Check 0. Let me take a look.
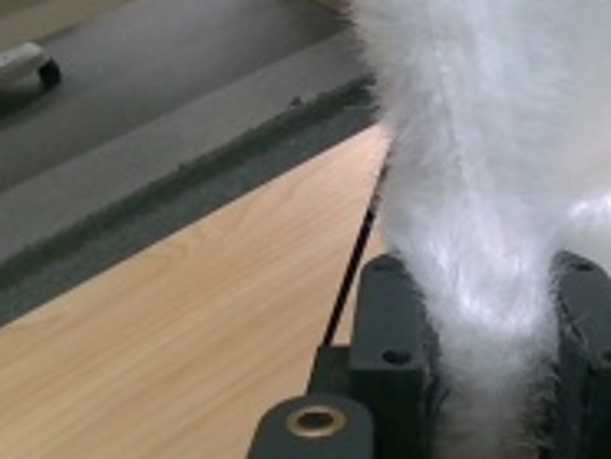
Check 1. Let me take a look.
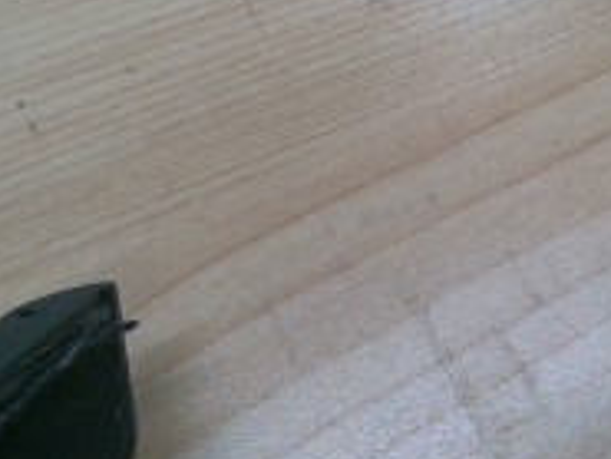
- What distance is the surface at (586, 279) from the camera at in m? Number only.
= 0.104
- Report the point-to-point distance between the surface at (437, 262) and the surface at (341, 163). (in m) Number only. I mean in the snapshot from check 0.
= 0.421
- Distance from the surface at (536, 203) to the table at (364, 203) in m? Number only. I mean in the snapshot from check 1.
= 0.028
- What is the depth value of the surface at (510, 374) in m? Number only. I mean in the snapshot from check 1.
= 0.099
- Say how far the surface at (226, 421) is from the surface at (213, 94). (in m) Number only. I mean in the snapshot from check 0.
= 1.401
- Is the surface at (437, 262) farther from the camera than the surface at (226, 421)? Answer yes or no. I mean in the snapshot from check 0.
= No
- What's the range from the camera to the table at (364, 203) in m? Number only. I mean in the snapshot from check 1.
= 0.116
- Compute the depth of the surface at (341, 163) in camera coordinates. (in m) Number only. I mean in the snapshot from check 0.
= 0.507
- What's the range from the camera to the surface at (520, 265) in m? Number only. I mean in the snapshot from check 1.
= 0.107
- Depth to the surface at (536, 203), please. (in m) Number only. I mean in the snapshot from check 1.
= 0.111
